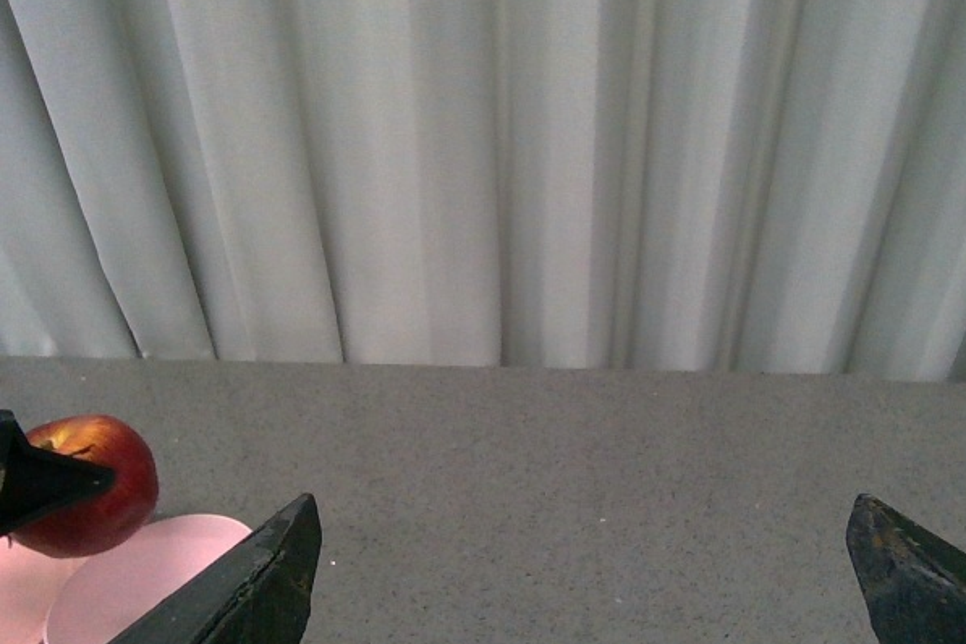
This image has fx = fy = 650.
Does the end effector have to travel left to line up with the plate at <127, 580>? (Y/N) Y.
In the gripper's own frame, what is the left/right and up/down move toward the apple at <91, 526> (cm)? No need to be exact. 23 to the left, 17 down
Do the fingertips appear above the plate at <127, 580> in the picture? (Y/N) Y.
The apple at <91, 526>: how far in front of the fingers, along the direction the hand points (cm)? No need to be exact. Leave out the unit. 17
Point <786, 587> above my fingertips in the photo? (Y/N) N.
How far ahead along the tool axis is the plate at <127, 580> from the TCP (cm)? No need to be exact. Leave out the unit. 22
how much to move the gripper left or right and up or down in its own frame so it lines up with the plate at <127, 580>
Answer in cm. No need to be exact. 27 to the left, 27 down
